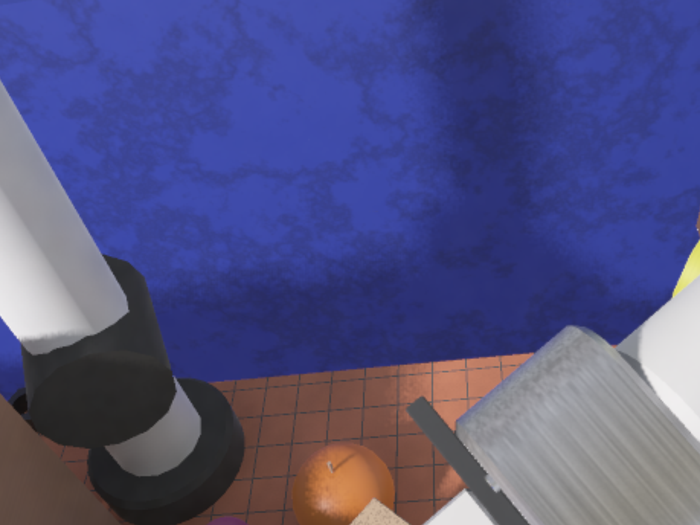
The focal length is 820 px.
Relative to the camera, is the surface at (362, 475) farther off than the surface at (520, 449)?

Yes

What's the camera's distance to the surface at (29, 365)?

Approx. 47.8cm

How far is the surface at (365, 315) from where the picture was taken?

Approx. 100.1cm

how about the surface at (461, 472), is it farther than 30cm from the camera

No

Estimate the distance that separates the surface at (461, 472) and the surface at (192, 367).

Approx. 92.5cm

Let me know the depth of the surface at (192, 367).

Approx. 109.7cm

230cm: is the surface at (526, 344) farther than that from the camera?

No

